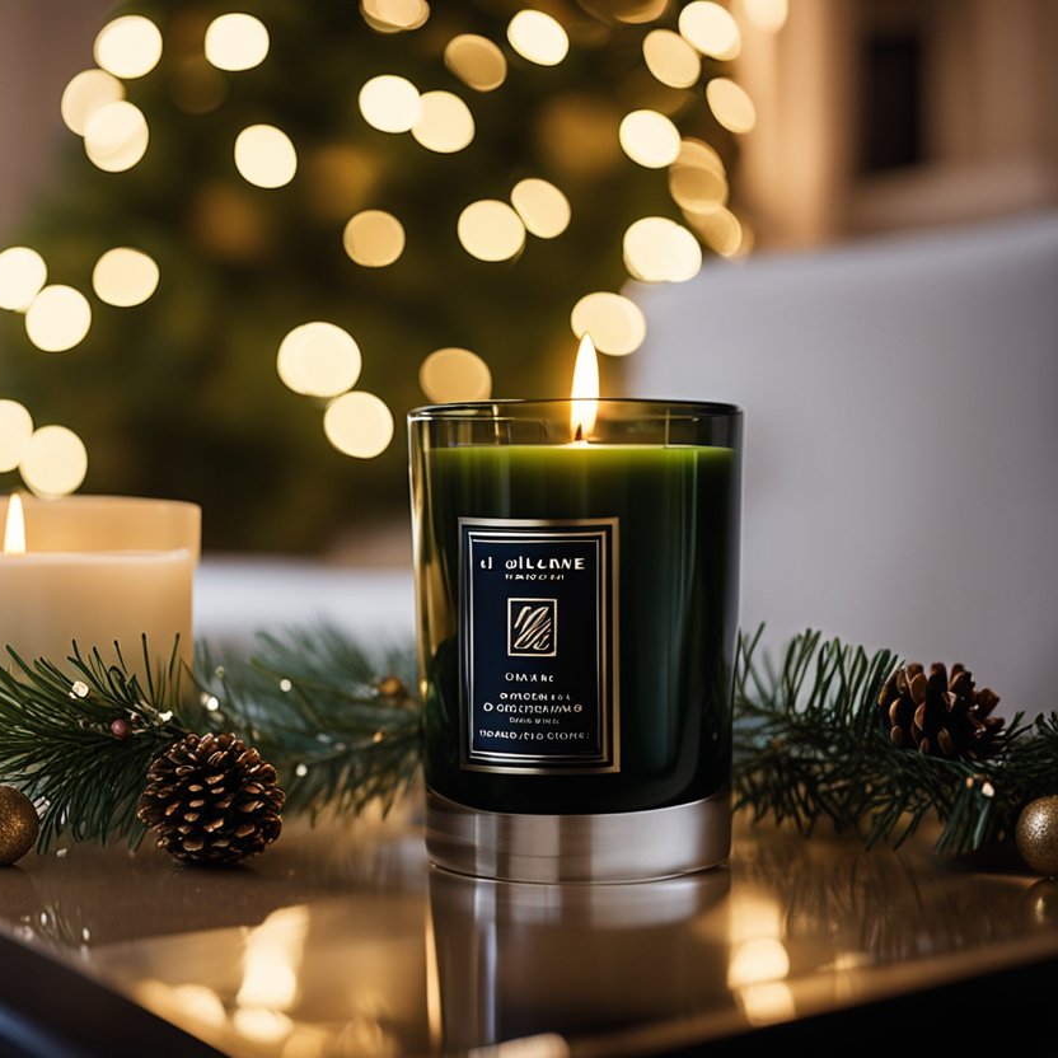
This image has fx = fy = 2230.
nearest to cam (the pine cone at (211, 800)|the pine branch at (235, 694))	pine cone
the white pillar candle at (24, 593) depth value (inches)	23.1
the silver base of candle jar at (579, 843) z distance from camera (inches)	20.9
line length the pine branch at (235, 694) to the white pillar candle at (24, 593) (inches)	3.6
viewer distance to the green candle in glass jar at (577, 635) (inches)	21.0
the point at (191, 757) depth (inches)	21.8
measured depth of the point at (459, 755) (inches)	21.4
